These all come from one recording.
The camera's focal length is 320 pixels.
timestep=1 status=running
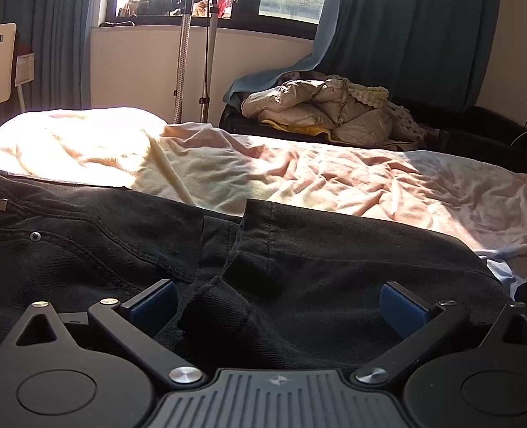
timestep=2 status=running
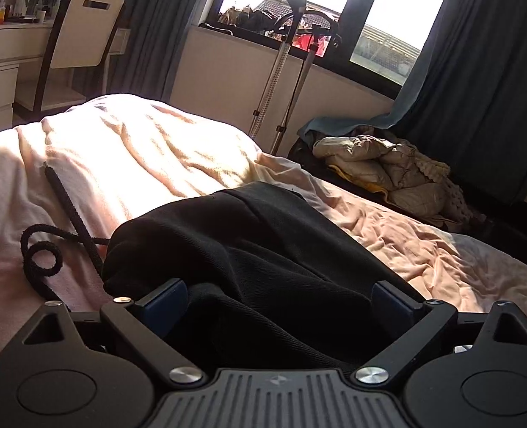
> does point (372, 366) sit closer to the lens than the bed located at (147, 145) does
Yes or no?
Yes.
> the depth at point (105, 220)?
~0.30 meters.
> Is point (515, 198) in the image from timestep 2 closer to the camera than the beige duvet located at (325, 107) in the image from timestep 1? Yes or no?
No.
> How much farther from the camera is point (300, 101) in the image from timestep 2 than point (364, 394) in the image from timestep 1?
1.66 meters.
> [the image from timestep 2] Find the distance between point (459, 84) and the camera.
~1.44 meters.
